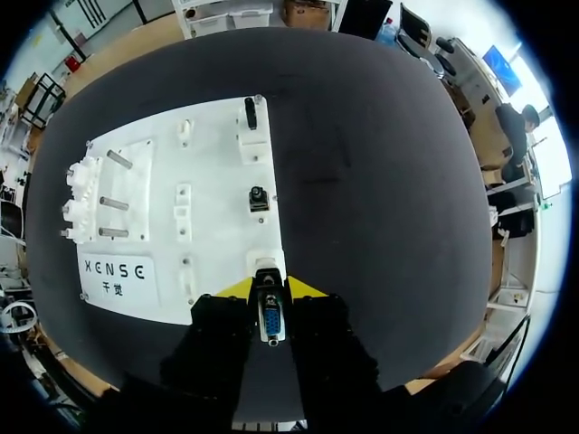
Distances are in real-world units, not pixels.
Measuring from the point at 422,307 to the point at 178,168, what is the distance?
13.88 inches

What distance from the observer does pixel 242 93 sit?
0.689 feet

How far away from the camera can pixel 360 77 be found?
0.752 feet

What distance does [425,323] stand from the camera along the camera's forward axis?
17.9cm

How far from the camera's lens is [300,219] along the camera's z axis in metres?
0.19

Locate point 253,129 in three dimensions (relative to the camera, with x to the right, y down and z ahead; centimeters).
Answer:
(-2.4, -7.8, 17.1)

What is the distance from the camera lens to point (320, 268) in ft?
0.60

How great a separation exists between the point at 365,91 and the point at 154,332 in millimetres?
429

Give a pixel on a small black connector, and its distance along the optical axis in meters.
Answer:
[260, 196], 0.161 meters

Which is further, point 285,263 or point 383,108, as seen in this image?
point 383,108

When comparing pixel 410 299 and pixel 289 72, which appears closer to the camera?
pixel 410 299

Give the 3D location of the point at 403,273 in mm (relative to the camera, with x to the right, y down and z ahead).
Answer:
(151, 76, 188)

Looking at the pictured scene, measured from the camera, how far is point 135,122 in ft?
0.62

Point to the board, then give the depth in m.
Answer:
(217,181), 0.182 m

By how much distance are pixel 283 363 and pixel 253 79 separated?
35.7cm

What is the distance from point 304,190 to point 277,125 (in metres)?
0.08

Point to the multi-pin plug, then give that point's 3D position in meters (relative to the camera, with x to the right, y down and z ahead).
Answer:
(271, 318), at (-0.004, 0.065, 0.103)

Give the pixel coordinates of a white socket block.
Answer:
(267,262)

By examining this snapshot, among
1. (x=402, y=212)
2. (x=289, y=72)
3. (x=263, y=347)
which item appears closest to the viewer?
(x=263, y=347)

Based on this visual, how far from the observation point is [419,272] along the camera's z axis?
0.19 m

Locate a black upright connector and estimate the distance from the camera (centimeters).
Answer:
(250,113), 14.9 centimeters

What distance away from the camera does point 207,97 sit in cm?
20.7
